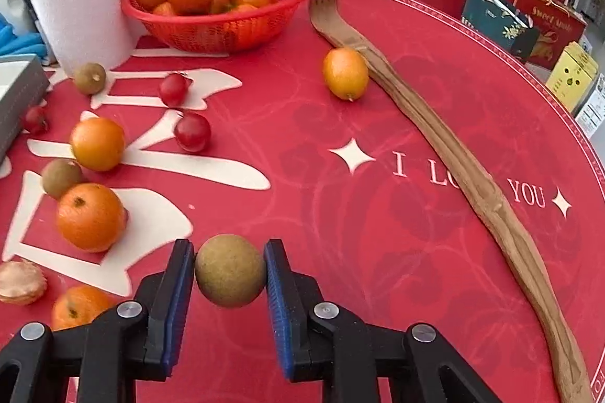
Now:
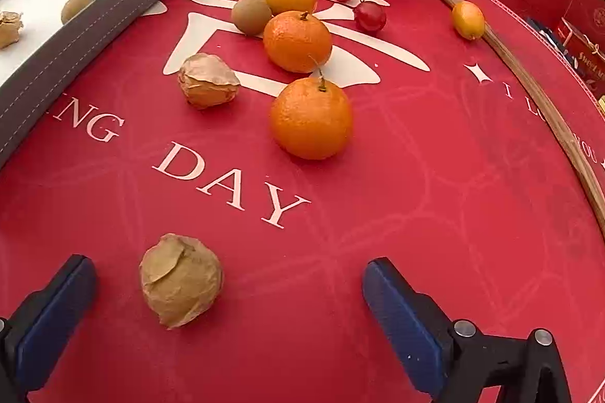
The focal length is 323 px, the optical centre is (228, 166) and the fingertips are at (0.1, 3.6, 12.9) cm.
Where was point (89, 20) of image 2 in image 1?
out of view
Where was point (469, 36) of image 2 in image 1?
[345, 96]
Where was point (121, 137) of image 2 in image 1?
out of view
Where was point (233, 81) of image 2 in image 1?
[31, 287]
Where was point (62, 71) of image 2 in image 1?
out of view
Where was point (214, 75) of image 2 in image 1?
[14, 287]
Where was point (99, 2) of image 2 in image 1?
out of view
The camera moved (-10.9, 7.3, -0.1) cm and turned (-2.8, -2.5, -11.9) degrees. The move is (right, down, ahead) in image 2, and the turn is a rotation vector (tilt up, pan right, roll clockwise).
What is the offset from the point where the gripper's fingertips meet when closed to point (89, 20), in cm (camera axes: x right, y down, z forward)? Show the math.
Match in image 1: out of view, so can't triangulate
Depth by eye: about 15.7 cm
Right of the camera: about -7.9 cm
Down from the camera: about -8.3 cm
From the fingertips = (right, down, depth) - fingertips = (-7.9, -8.3, 15.7) - (0.1, 3.6, 12.9) = (-8.0, -11.9, 2.8) cm
If I closed now, would that point be between the fingertips? no
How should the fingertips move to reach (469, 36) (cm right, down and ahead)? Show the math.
Match in image 1: (345, 96)
Lens distortion: too large to triangulate
Depth by eye: about 20.6 cm
Right of the camera: about 20.8 cm
Down from the camera: about -11.3 cm
From the fingertips = (right, down, depth) - fingertips = (20.8, -11.3, 20.6) - (0.1, 3.6, 12.9) = (20.7, -14.9, 7.7) cm
If I closed now, would that point be between the fingertips? no
